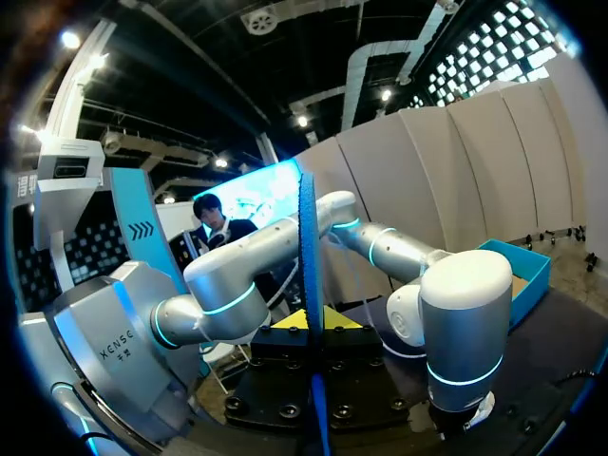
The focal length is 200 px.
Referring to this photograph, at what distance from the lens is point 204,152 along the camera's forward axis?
486.5 cm

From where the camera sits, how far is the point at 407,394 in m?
0.38

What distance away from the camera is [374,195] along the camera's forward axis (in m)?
1.84

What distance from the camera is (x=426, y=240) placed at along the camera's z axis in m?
1.78

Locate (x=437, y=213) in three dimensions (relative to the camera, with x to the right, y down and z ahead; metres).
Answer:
(1.152, -0.197, 1.674)

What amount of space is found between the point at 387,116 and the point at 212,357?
2.82 meters

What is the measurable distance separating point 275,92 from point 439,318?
5623mm

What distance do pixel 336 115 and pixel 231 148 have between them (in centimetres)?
341.6

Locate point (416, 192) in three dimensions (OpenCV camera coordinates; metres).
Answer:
(0.932, -0.390, 1.697)

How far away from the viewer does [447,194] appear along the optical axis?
65.64 inches

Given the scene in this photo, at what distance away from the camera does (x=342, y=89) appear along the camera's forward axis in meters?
4.42

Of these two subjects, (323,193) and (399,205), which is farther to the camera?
(323,193)

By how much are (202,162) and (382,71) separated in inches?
226.56

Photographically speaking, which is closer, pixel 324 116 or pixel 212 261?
pixel 212 261

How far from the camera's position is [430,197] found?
1.66 m

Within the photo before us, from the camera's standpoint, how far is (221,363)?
198.1cm

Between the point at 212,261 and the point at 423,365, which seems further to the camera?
the point at 423,365
